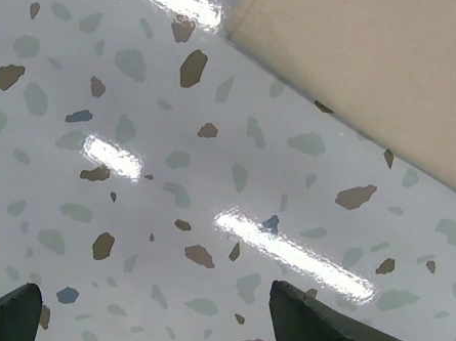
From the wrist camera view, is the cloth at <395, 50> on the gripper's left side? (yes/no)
No.
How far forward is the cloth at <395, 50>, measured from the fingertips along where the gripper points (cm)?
11.8 cm.
